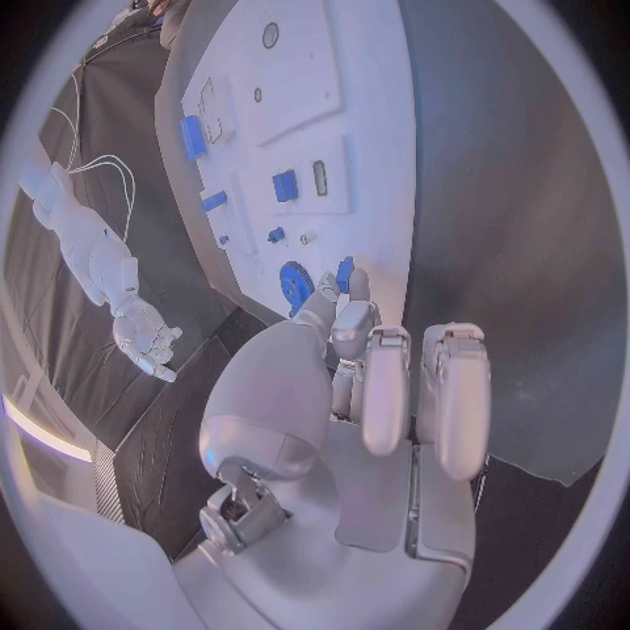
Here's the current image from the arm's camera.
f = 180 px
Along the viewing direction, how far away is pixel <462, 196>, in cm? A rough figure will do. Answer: Approx. 8 centimetres
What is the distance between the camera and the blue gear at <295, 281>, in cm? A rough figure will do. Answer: Approx. 23 centimetres
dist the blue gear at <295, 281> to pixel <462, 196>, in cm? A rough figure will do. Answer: Approx. 19 centimetres
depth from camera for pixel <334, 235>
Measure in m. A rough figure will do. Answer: Approx. 0.17 metres
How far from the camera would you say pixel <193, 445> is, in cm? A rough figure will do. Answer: Approx. 69 centimetres
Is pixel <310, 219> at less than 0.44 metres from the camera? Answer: Yes
